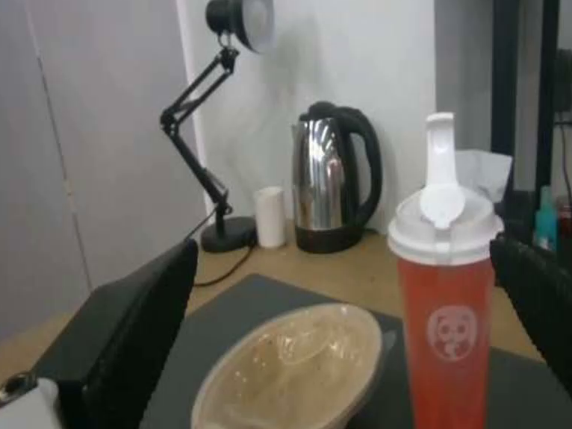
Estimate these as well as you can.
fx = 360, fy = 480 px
To grasp the cup located at [269, 198], the gripper must open about 66 millimeters.
The distance between the lens and the cup located at [269, 198] is 810 millimeters.
The camera sees the beige pulp bowl at a depth of 397 millimeters.
